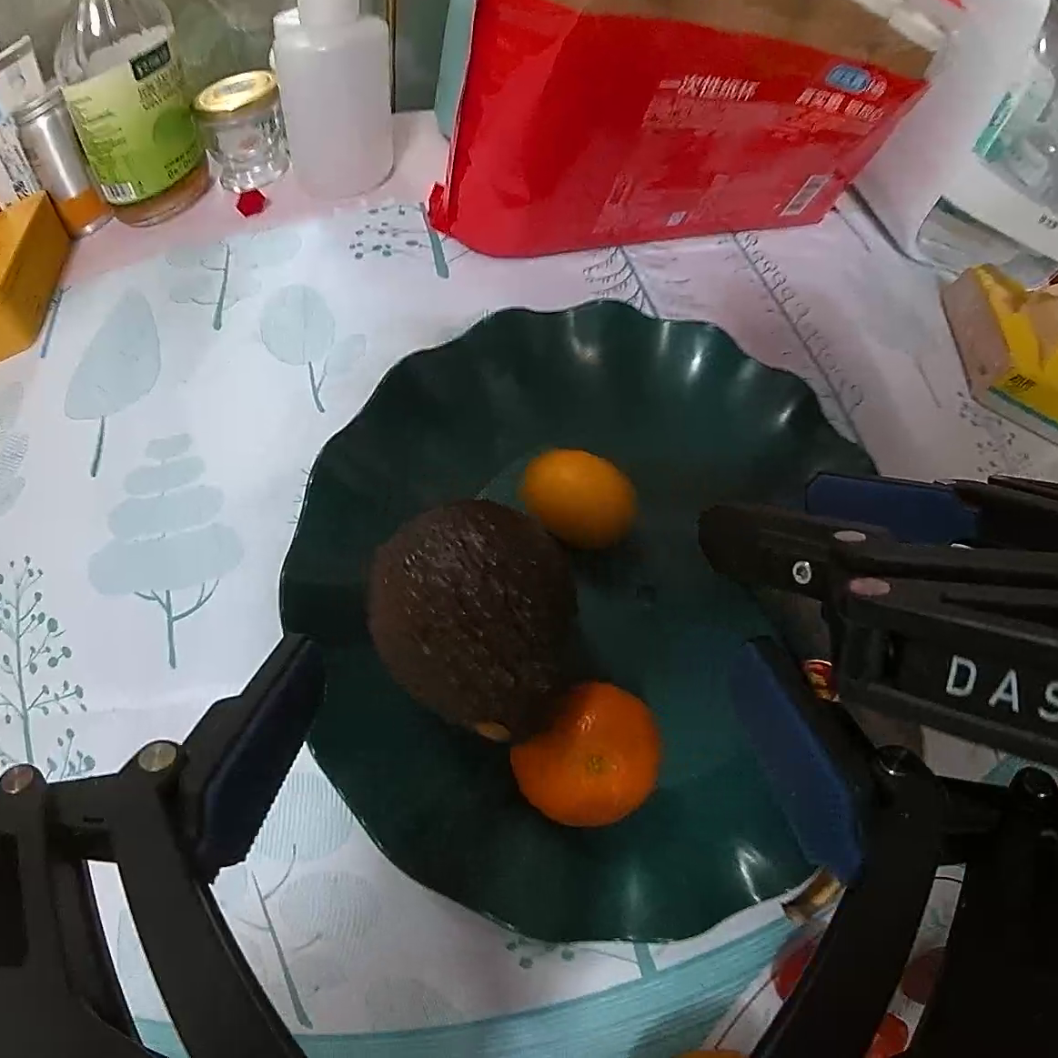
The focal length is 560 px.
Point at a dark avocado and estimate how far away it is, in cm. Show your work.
Location: (471, 591)
Edge pixels: (462, 725), (480, 501)
Size in pixels = sqrt((480 - 462)^2 + (725 - 501)^2) = 225 px
Actual size ≈ 5.9 cm
Distance = focal length * actual size / size in pixels = 560 * 5.9 / 225 = 14.7 cm
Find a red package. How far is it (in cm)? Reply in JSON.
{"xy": [598, 127], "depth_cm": 19.4}
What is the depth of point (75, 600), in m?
0.175
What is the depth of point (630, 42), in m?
0.150
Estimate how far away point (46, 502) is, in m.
0.190
